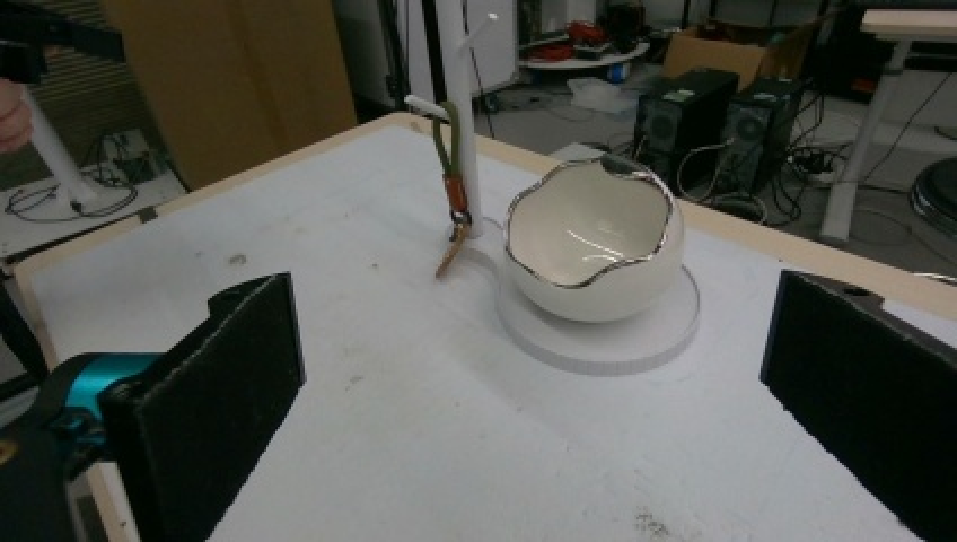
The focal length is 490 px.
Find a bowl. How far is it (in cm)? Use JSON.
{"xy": [592, 242], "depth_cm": 39.5}
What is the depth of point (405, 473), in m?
0.307
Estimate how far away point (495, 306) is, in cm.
42.5
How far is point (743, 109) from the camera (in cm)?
154.7
